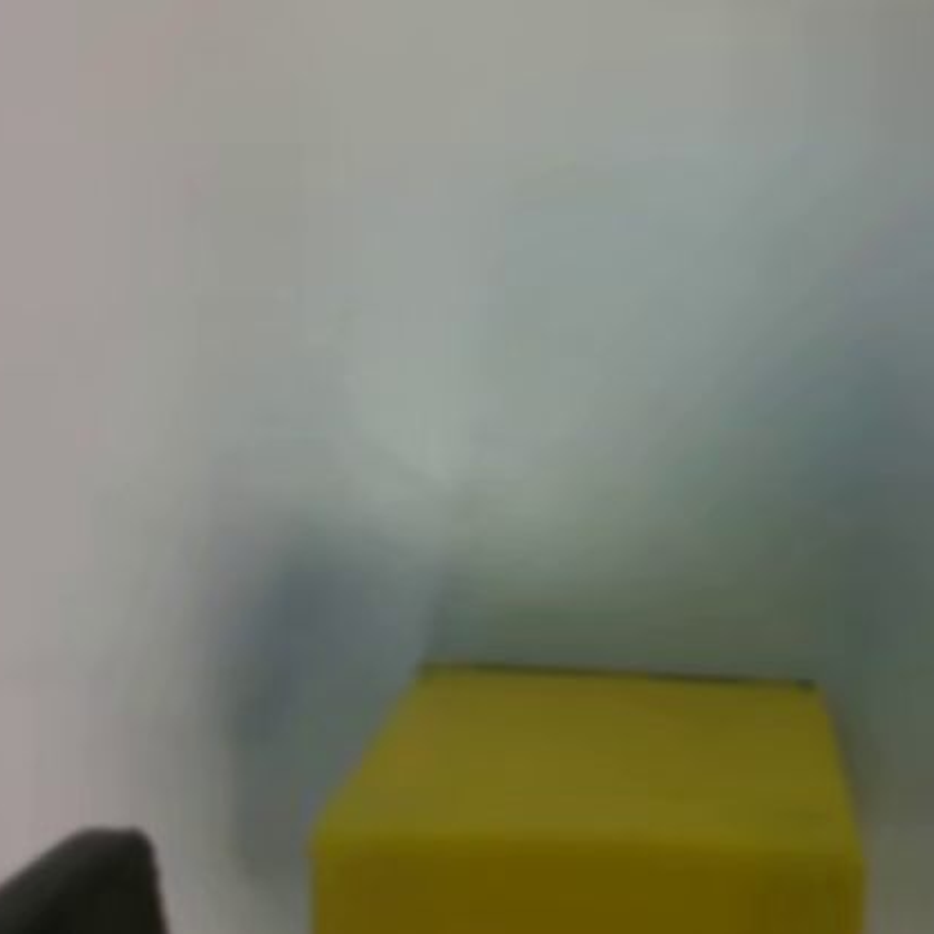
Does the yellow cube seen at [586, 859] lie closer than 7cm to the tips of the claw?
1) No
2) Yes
2
